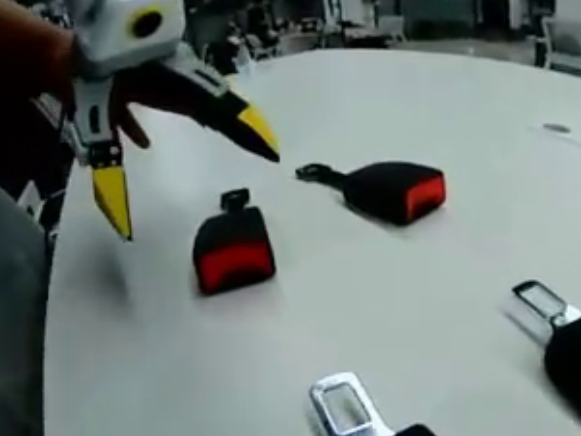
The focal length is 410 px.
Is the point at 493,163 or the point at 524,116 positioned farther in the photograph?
the point at 524,116

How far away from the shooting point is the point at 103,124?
0.872 ft

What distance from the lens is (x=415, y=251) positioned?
0.839 ft

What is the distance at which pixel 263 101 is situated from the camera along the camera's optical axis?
0.81 m

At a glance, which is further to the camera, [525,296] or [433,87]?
[433,87]

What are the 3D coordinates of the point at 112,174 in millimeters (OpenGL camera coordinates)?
(-122, 35, -263)

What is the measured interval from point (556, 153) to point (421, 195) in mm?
237

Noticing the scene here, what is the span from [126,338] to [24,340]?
4.94 inches

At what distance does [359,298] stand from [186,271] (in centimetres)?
12.9

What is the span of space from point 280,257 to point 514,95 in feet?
2.00

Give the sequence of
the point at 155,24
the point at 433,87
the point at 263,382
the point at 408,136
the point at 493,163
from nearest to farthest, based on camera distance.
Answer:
the point at 263,382 < the point at 155,24 < the point at 493,163 < the point at 408,136 < the point at 433,87

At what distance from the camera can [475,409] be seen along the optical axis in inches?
5.68

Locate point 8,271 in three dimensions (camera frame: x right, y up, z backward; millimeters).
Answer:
(-268, -33, -319)

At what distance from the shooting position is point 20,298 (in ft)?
1.01

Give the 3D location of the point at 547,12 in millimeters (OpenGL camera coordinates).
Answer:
(3180, 2977, -4170)

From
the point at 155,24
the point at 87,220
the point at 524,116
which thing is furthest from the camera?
the point at 524,116

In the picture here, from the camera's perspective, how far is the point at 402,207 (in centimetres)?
27.5

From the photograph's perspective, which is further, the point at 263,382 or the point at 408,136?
the point at 408,136

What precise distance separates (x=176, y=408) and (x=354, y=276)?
12.8cm

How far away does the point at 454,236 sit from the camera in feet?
0.87

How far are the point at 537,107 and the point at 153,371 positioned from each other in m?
0.66

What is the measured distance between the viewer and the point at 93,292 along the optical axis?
288 millimetres

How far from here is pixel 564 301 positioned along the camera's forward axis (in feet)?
0.62
